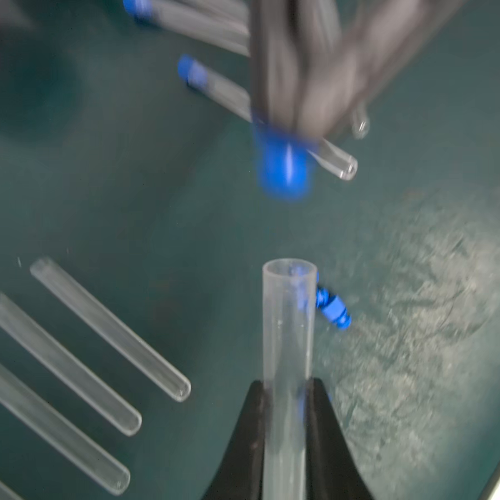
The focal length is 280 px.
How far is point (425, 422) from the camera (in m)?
0.197
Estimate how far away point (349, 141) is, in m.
0.217
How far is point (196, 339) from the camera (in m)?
0.210
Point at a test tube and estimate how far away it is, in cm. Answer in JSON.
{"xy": [46, 269], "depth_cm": 22.2}
